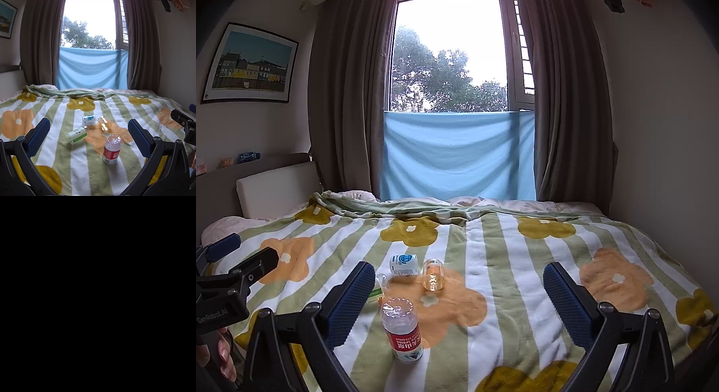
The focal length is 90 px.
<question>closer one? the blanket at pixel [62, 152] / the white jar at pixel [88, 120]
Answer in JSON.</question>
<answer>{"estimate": "blanket"}</answer>
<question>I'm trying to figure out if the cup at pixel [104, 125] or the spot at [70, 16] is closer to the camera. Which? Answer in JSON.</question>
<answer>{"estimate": "cup at pixel [104, 125]"}</answer>
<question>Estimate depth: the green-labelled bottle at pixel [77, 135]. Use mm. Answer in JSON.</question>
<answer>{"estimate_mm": 392}</answer>
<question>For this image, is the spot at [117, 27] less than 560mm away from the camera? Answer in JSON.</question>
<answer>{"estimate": false}</answer>
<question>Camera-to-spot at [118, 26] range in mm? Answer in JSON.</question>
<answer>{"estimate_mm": 1130}</answer>
